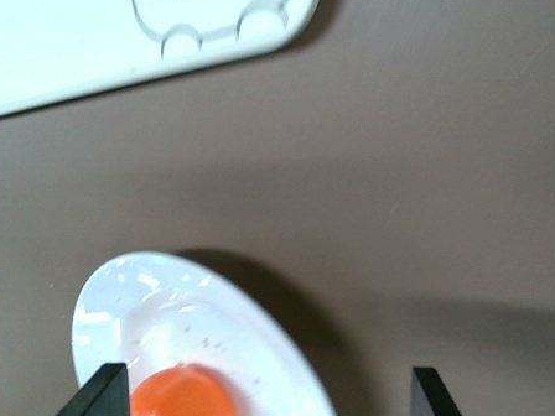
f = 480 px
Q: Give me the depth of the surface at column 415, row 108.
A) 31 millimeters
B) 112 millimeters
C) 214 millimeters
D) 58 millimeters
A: C)
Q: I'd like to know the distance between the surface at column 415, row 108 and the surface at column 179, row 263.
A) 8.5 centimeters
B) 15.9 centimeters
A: B)
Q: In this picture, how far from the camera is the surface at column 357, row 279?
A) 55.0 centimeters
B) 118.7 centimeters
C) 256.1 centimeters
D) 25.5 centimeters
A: D)
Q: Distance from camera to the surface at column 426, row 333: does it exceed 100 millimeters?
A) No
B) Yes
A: B)
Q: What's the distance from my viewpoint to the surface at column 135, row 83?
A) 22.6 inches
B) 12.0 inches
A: B)
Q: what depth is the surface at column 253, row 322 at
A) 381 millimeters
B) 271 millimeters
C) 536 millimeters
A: B)
